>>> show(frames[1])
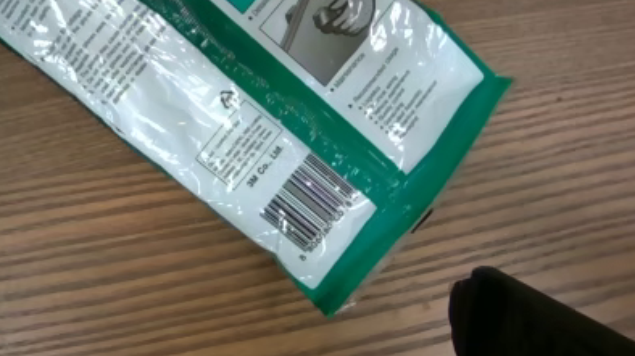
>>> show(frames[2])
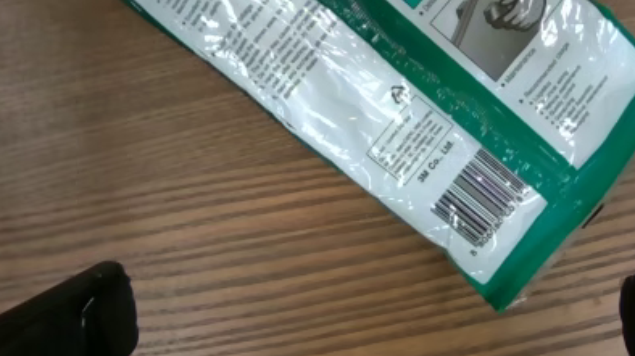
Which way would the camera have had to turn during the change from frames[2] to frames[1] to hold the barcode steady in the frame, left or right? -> left
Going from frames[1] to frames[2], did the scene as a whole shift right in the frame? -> yes
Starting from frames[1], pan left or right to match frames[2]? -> left
